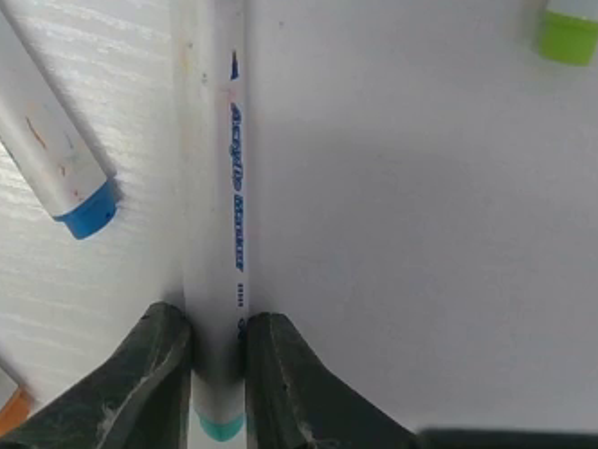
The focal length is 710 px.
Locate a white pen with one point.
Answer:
[209, 152]

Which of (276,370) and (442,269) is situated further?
(442,269)

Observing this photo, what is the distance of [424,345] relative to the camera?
0.513 ft

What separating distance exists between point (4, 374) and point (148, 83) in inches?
2.88

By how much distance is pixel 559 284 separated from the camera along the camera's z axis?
0.153 m

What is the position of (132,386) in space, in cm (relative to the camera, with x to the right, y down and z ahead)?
(-2.2, 2.2, 9.3)

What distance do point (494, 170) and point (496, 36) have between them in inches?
1.01

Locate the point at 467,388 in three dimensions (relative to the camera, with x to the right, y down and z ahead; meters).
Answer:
(0.037, 0.037, 0.162)

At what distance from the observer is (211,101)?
12.0cm

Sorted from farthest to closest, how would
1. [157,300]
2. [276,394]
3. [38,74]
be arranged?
[157,300], [38,74], [276,394]

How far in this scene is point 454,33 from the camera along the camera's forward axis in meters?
0.130

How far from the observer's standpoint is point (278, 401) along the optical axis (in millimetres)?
91

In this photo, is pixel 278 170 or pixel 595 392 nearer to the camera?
pixel 278 170

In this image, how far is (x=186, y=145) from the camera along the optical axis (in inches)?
4.96

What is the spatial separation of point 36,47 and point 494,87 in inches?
3.32

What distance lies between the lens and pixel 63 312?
147 millimetres

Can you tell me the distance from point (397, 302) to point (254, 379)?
0.047 meters

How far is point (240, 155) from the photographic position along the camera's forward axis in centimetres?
12.9
